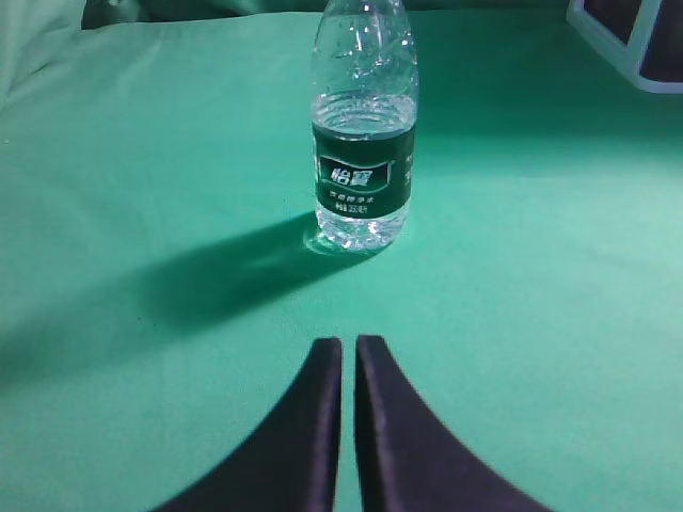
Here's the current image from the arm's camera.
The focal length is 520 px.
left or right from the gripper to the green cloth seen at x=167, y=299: Left
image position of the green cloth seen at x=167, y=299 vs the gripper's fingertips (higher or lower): Higher
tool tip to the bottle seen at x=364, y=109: 18 cm
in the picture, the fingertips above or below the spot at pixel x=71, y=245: Below
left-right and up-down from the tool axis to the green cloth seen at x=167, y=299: Left 10 cm, then down 7 cm
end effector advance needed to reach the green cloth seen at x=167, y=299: 17 cm
